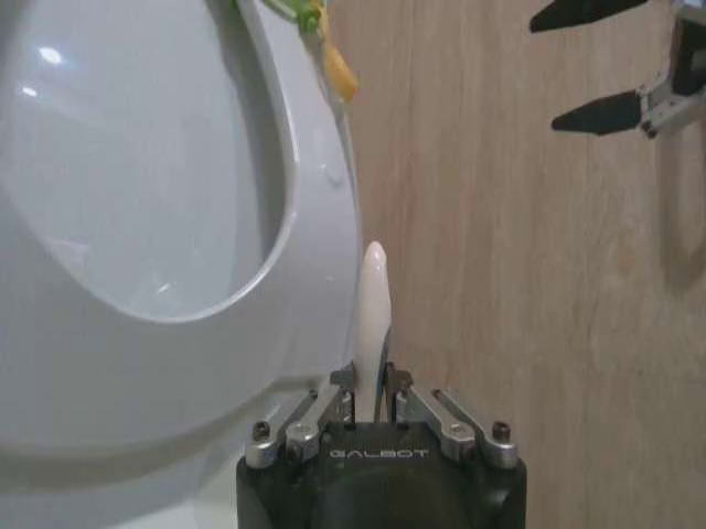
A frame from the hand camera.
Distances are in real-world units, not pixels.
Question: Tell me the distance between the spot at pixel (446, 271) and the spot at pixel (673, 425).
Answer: roughly 35.0 centimeters

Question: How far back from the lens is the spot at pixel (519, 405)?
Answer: roughly 55.8 centimeters

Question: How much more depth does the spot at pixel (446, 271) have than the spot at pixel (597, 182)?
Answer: roughly 13.1 centimeters

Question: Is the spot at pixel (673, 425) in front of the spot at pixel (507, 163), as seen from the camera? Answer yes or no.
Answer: yes

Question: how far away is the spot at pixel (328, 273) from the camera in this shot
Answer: roughly 33.2 centimeters

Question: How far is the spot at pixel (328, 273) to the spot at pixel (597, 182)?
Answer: roughly 44.6 centimeters

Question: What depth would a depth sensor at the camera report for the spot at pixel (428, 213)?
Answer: roughly 69.9 centimeters

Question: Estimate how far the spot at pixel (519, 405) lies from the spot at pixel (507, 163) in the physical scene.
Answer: roughly 30.4 centimeters

